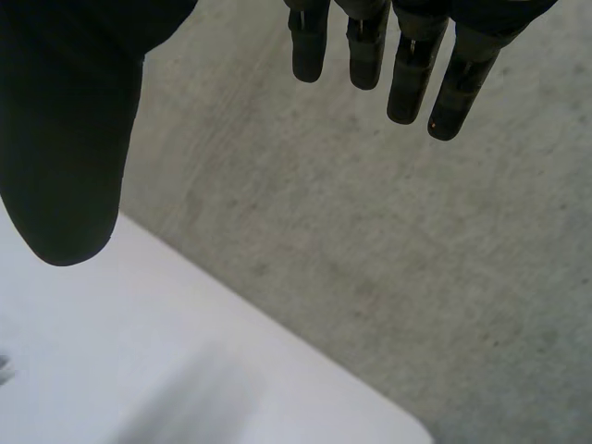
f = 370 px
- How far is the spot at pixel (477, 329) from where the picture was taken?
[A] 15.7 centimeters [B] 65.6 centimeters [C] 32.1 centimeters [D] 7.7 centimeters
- B
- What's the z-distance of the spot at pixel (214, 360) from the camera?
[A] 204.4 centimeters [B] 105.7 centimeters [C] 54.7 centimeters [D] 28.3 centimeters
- C
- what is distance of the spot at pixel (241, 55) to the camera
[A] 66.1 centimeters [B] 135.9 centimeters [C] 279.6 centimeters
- A
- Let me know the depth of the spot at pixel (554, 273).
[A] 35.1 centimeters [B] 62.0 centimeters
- B
